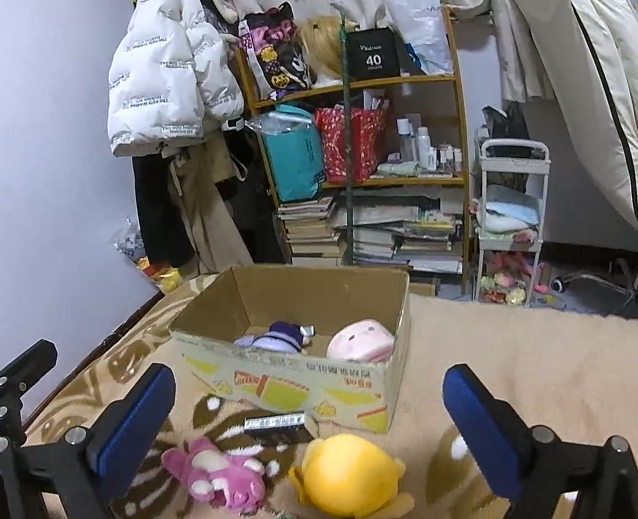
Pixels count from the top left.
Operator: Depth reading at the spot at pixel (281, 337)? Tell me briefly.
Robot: From the lens, the spot at pixel (281, 337) is about 384 millimetres away.
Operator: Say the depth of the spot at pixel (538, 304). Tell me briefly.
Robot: The distance from the camera to the spot at pixel (538, 304) is 930 millimetres.
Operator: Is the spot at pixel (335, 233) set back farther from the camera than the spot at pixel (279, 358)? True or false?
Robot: True
